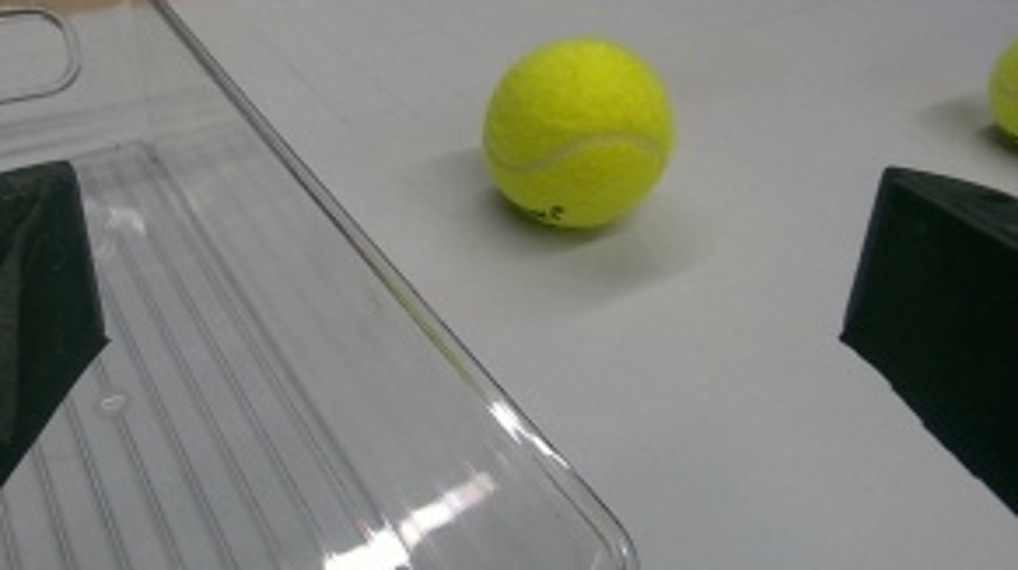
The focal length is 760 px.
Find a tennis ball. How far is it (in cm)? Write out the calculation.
Pixel: (578, 120)
Edges: (484, 132), (673, 132)
Span in the image = 673 - 484 = 189 px
True span: about 6.4 cm
Distance = focal length * true span / span in the image = 760 * 6.4 / 189 = 25.7 cm
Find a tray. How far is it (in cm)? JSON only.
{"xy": [292, 491], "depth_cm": 18.8}
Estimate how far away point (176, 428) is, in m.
0.20
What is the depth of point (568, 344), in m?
0.24
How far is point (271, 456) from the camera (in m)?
0.20
